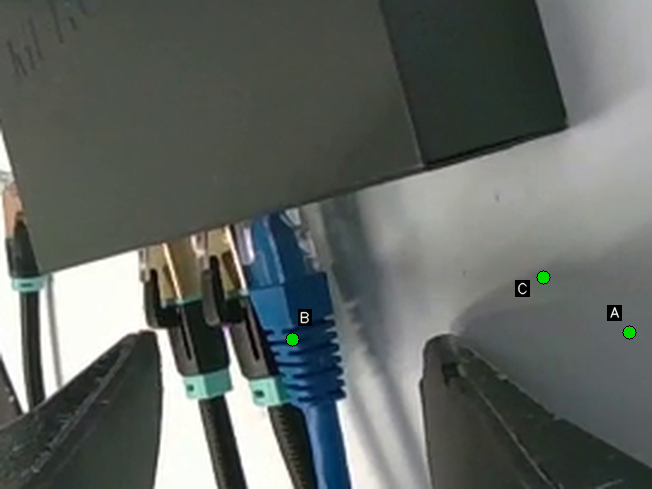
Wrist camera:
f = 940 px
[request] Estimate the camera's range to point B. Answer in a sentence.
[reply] The distance between the lens and point B is 15.5 centimeters.
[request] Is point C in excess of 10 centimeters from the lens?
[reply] yes
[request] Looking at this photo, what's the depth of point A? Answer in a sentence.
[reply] Seen from the camera, point A lies at a depth of 11.9 centimeters.
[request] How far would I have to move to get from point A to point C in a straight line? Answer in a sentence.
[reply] The real-world distance between point A and point C is approximately 1.5 centimeters.
